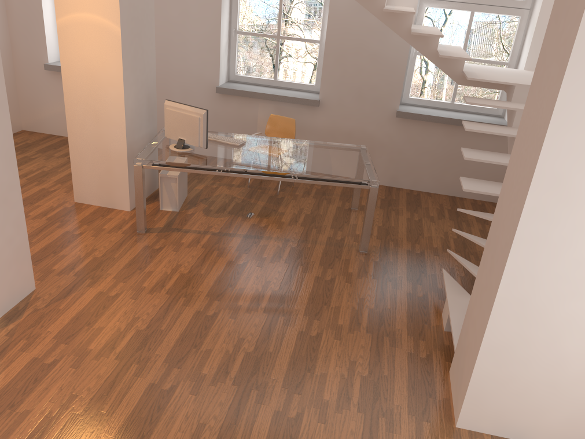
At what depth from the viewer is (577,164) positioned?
7.69 ft

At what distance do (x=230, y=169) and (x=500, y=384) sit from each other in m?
2.83

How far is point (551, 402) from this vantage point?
2.89m

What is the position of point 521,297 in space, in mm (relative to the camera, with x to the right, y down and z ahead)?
(1192, 405, 2667)

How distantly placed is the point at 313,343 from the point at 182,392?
100 centimetres

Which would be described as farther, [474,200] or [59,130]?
[59,130]

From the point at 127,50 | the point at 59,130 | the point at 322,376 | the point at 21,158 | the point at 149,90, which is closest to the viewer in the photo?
the point at 322,376

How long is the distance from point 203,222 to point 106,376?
2.29 m

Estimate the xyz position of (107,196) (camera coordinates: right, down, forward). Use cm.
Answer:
(-192, -24, 533)

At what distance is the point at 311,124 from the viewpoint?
656 centimetres

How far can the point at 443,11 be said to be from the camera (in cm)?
763

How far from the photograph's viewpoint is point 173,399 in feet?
10.2

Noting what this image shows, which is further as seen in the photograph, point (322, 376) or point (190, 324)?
point (190, 324)

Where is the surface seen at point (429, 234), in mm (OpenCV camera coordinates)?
(1463, 158, 5497)

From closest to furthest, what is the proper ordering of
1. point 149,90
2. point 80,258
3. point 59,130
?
1. point 80,258
2. point 149,90
3. point 59,130

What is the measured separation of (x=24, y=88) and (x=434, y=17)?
6.01 metres

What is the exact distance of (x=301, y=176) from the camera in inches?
184

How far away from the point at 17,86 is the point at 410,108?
538 centimetres

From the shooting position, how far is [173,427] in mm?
2915

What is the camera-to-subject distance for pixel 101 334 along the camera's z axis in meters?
3.57

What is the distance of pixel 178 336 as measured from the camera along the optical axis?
11.9 feet

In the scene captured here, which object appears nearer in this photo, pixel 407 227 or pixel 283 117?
pixel 407 227

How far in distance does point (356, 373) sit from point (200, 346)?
3.54 feet
